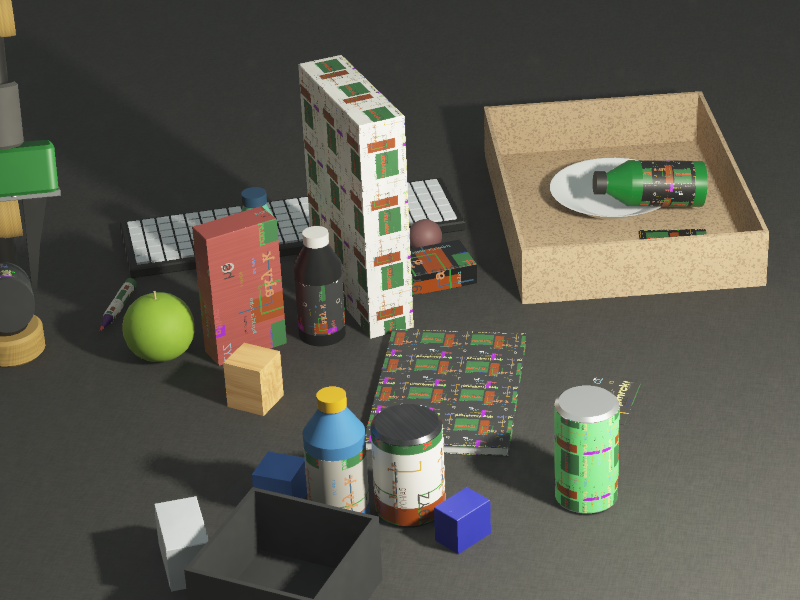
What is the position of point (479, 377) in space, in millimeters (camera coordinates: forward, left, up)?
(2367, -91, -88)

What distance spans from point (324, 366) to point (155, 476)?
0.273 metres

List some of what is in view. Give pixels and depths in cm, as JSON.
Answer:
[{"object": "book", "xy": [456, 385], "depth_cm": 235.4}, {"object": "box", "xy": [179, 537], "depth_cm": 206.6}]

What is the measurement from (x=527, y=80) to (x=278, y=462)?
41.87 inches

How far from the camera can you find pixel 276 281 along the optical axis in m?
2.420

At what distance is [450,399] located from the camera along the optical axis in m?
2.330

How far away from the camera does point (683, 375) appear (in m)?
2.375

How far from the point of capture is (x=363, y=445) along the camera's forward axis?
83.50 inches

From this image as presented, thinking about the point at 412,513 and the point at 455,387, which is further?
the point at 455,387

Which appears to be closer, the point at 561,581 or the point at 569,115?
the point at 561,581

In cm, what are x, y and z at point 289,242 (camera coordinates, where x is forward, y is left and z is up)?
(264.9, 14.1, 7.3)

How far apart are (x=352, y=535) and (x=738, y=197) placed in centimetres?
82.8

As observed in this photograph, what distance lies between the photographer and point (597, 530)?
2.134m

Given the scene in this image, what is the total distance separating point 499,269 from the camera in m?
2.598

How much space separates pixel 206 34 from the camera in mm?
3264

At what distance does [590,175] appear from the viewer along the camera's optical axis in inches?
109.22

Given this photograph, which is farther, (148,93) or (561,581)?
(148,93)

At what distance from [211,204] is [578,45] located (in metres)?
0.706
